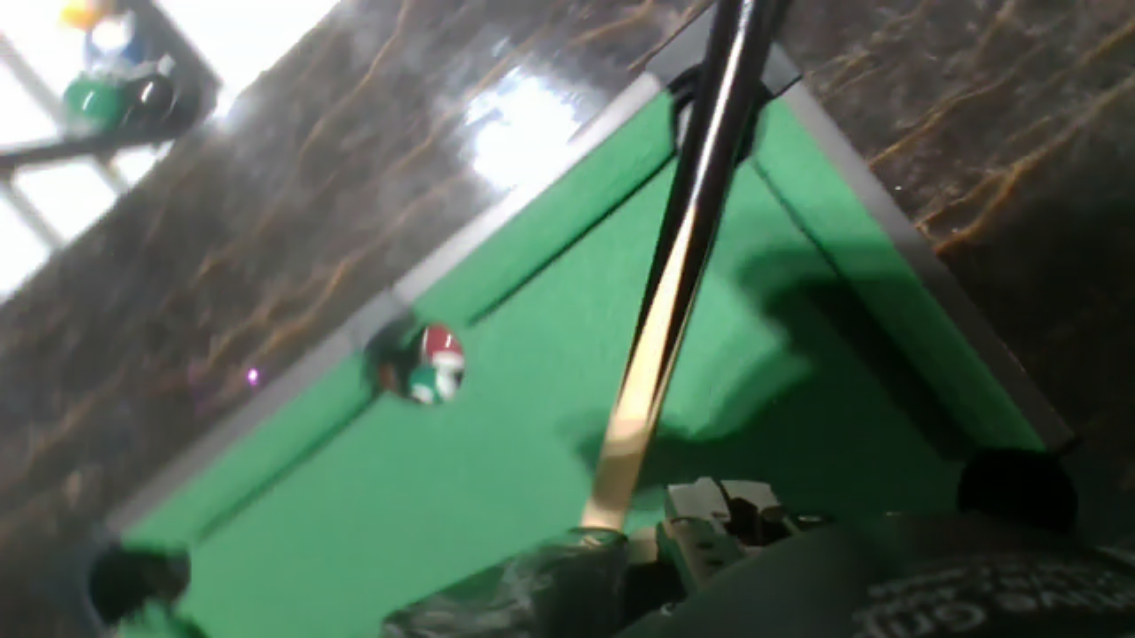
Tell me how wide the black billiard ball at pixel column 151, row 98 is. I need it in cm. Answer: around 2.2 cm
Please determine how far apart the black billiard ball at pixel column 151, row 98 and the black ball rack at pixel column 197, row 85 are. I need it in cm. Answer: around 2.0 cm
